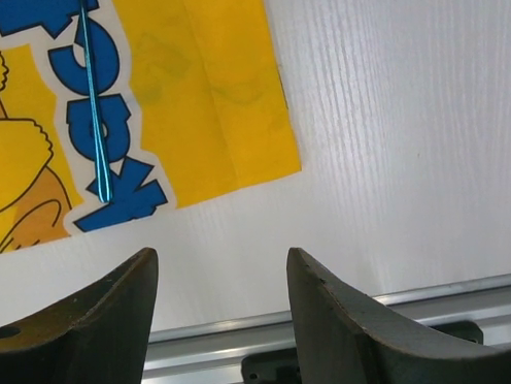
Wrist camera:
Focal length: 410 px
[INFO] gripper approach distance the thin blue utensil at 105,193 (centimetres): 10.8
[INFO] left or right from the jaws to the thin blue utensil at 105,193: left
